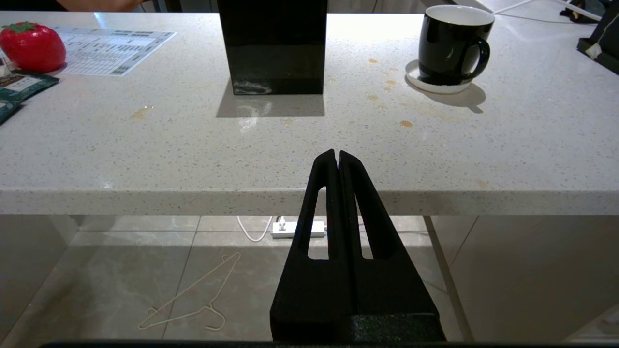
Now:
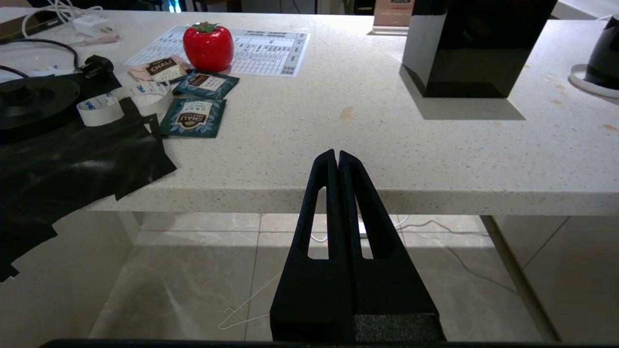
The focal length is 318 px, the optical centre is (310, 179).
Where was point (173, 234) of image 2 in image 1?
[111, 234]
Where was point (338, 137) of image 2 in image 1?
[110, 138]
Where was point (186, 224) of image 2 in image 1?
[125, 224]
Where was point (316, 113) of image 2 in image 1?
[110, 113]
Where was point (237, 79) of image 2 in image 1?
[57, 79]
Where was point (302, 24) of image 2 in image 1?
[178, 23]
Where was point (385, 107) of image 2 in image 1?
[186, 106]
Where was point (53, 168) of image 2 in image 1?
out of view
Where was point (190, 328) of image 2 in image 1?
[110, 328]
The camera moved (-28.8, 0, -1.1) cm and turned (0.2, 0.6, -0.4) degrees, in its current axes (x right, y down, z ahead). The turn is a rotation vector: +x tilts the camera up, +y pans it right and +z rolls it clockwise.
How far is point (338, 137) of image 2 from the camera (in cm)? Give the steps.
In image 1: (110, 138)
Lens distortion: small
Corrected for the turn = (110, 138) rotated by (-0.2, -0.6, 0.4) degrees = (106, 137)
Disparity in x = 106 - 338 = -232 px
Pixels from centre = 106 - 310 = -204 px
Depth = (focal length * move right - pixels from centre * move ahead) / disparity = (318 * (-28.8) - (-204) * (-1.1)) / (-232) = (-9158.4 - 224.4) / (-232) = -9382.8 / (-232) = 40.4 cm
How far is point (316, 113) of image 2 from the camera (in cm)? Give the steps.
In image 1: (110, 113)
Lens distortion: small
Corrected for the turn = (110, 113) rotated by (-0.2, -0.6, 0.4) degrees = (106, 112)
Disparity in x = 106 - 316 = -210 px
Pixels from centre = 106 - 310 = -204 px
Depth = (focal length * move right - pixels from centre * move ahead) / disparity = (318 * (-28.8) - (-204) * (-1.1)) / (-210) = (-9158.4 - 224.4) / (-210) = -9382.8 / (-210) = 44.7 cm
